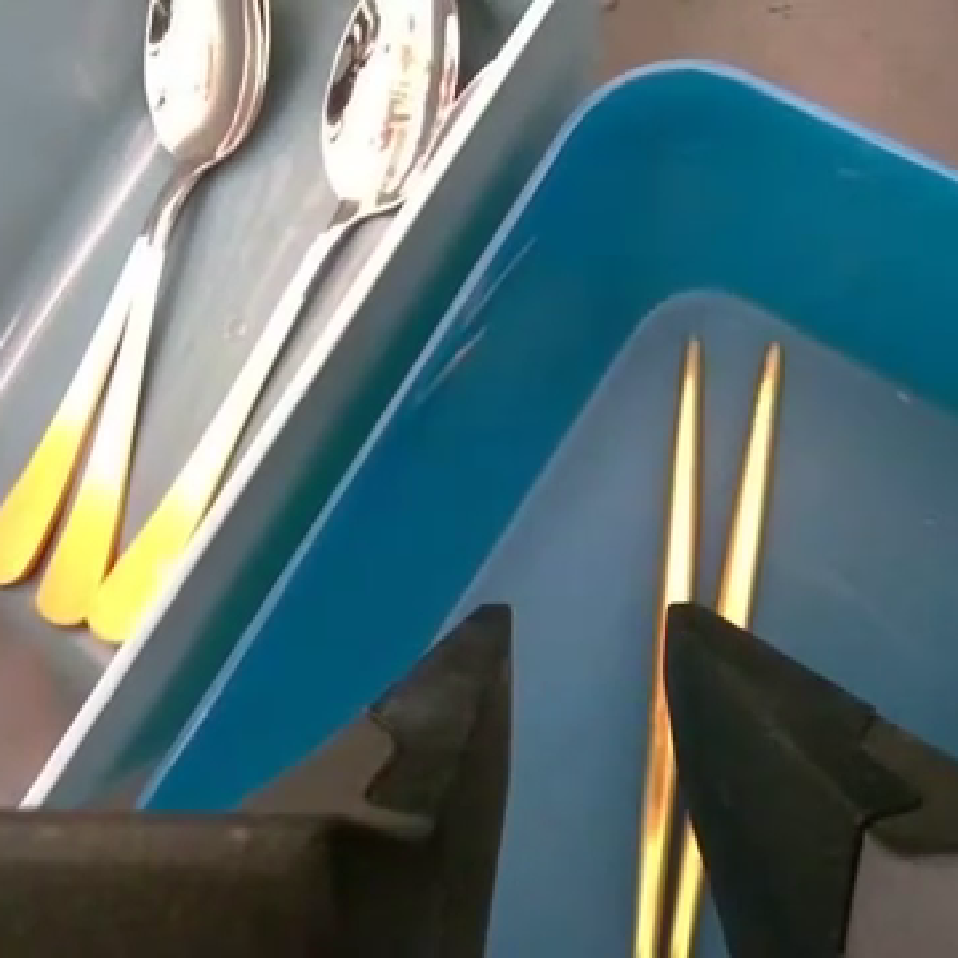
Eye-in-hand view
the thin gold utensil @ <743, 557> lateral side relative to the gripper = Right.
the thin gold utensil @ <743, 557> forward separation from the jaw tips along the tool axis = 6.2 centimetres.
